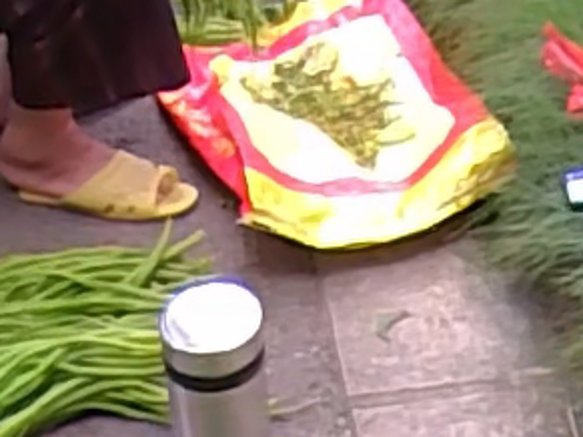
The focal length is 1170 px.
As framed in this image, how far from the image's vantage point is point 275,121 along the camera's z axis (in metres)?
1.606

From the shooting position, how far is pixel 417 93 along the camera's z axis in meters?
1.574

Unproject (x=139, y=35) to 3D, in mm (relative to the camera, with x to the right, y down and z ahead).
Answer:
(-165, -198, 1262)

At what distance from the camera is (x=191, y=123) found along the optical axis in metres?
1.579

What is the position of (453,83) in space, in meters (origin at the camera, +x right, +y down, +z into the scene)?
(0.222, -0.185, 1.596)

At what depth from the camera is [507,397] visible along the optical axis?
3.900 feet

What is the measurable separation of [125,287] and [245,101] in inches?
19.55

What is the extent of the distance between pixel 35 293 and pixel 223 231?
9.30 inches

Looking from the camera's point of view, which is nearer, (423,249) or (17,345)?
(17,345)

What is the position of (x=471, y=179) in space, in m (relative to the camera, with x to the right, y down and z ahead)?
(0.209, -0.045, 1.355)

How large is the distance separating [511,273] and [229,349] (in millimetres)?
482

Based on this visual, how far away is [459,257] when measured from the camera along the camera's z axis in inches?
53.73

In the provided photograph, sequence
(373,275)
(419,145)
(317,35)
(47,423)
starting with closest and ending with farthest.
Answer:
(47,423)
(373,275)
(419,145)
(317,35)

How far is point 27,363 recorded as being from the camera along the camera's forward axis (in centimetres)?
116.3

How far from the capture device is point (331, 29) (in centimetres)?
171.4

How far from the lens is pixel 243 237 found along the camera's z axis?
1.375 meters

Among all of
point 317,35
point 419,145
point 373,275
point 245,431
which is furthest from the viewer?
point 317,35

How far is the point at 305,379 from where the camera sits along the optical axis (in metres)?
1.220

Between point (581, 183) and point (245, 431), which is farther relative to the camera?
point (581, 183)

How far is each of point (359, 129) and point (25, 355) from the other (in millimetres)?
612

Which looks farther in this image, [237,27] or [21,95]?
[237,27]

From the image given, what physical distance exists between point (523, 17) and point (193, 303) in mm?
739

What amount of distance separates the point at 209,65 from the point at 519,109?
561 mm
